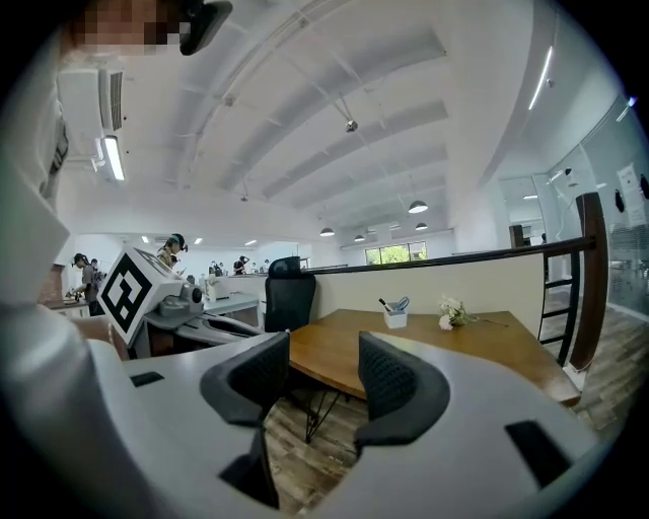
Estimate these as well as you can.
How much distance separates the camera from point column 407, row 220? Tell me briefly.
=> I'd estimate 5.50 m.
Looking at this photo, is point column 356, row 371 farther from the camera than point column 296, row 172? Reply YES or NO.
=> NO
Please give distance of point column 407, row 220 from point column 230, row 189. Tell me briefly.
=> Roughly 6.21 m in a straight line.
